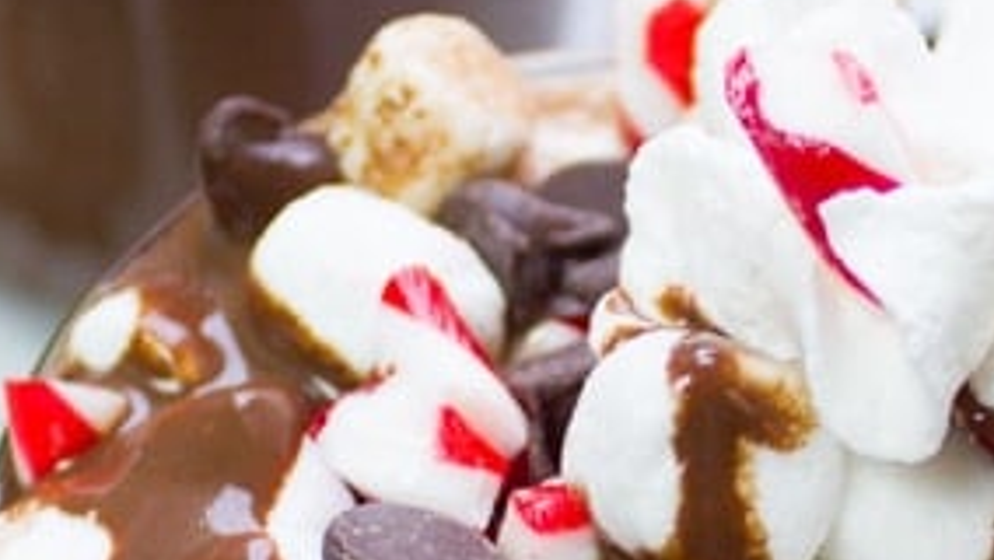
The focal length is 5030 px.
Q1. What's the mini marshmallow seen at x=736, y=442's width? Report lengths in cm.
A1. Around 1.4 centimetres.

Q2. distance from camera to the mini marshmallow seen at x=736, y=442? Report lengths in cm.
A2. Around 28.5 centimetres.

